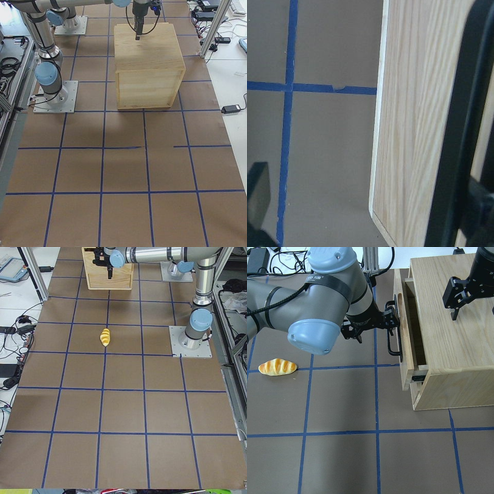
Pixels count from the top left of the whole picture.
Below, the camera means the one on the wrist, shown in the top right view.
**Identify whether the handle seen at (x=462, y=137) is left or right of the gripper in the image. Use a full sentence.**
From the hand's current position, the handle seen at (x=462, y=137) is to the right.

